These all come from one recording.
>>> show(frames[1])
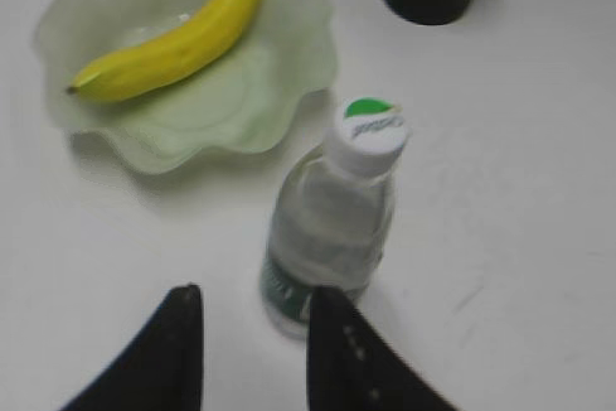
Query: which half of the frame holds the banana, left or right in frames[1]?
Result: left
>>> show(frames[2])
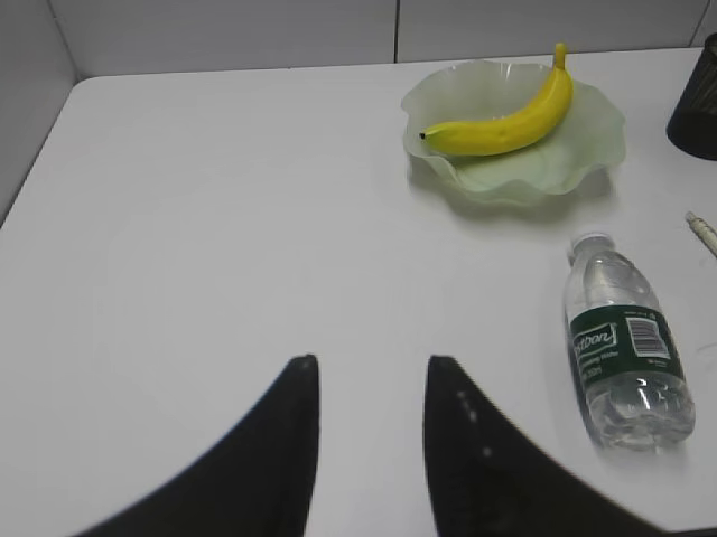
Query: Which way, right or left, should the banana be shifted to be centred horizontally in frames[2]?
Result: left
